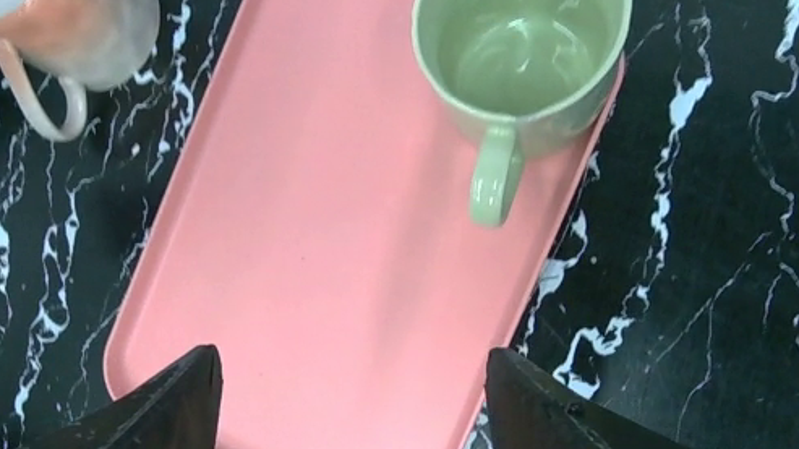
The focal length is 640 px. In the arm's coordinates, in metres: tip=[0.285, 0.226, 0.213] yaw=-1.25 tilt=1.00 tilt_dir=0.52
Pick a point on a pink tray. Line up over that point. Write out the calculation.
Pink tray: pixel (315, 248)
Where the gripper would land: (470, 351)
Offset right in the picture ≈ -0.087 m
Offset up in the picture ≈ 0.058 m
Picture right, in the arm's axes = (cos(yaw), sin(yaw)) = (cos(-1.25), sin(-1.25)) = (0.315, -0.949)
Picture up, in the arm's axes = (-sin(yaw), cos(yaw)) = (0.949, 0.315)
Move = offset right × picture right + offset up × picture up = -0.087 × (0.315, -0.949) + 0.058 × (0.949, 0.315) = (0.028, 0.101) m
New position = tip + move = (0.285, 0.226) + (0.028, 0.101) = (0.313, 0.327) m
Distance to move = √(0.028² + 0.101²) = 0.105 m
Lined up to begin with (within 0.02 m)? 0.105 ≥ 0.02, so no
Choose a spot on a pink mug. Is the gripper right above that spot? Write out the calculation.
Pink mug: pixel (55, 0)
Where the gripper would land: (470, 351)
Offset right in the picture ≈ -0.202 m
Offset up in the picture ≈ 0.187 m
Picture right, in the arm's axes = (cos(yaw), sin(yaw)) = (cos(-1.25), sin(-1.25)) = (0.315, -0.949)
Picture up, in the arm's axes = (-sin(yaw), cos(yaw)) = (0.949, 0.315)
Move = offset right × picture right + offset up × picture up = -0.202 × (0.315, -0.949) + 0.187 × (0.949, 0.315) = (0.114, 0.251) m
New position = tip + move = (0.285, 0.226) + (0.114, 0.251) = (0.399, 0.477) m
Distance to move = √(0.114² + 0.251²) = 0.276 m
Lined up (within 0.02 m)? 0.276 ≥ 0.02, so no
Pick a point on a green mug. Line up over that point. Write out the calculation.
Green mug: pixel (521, 20)
Where the gripper would land: (470, 351)
Offset right in the picture ≈ 0.034 m
Offset up in the picture ≈ 0.168 m
Picture right, in the arm's axes = (cos(yaw), sin(yaw)) = (cos(-1.25), sin(-1.25)) = (0.315, -0.949)
Picture up, in the arm's axes = (-sin(yaw), cos(yaw)) = (0.949, 0.315)
Move = offset right × picture right + offset up × picture up = 0.034 × (0.315, -0.949) + 0.168 × (0.949, 0.315) = (0.170, 0.021) m
New position = tip + move = (0.285, 0.226) + (0.170, 0.021) = (0.455, 0.247) m
Distance to move = √(0.170² + 0.021²) = 0.171 m
Lined up to begin with (within 0.02 m)? 0.171 ≥ 0.02, so no
